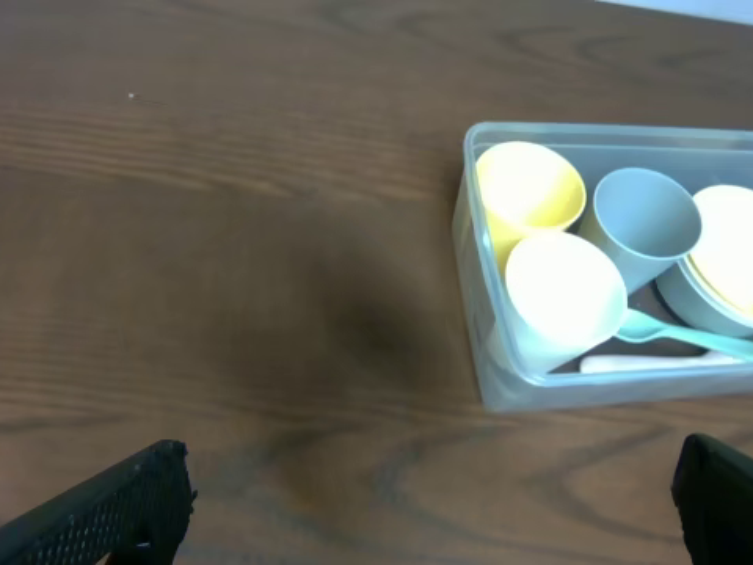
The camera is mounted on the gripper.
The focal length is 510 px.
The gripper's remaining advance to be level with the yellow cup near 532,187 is 28.8 cm.
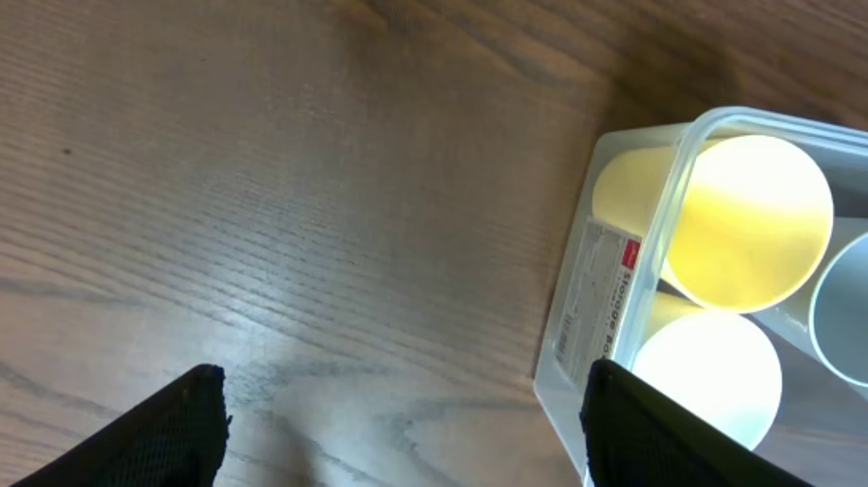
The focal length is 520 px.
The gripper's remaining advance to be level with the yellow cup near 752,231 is 13.8 cm.
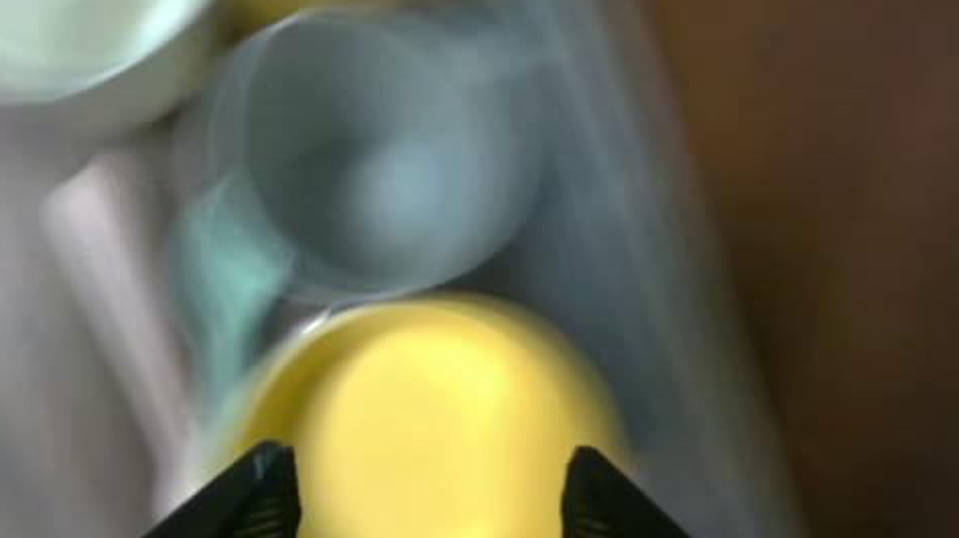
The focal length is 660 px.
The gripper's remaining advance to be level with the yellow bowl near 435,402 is 11.2 cm.
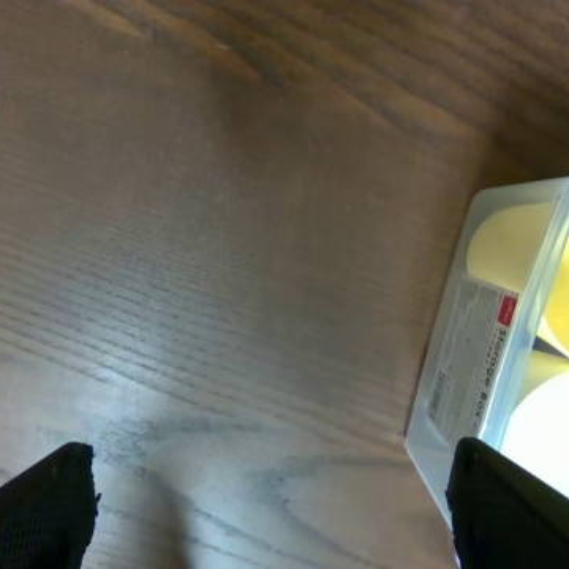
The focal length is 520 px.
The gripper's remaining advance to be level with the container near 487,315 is 13.2 cm.
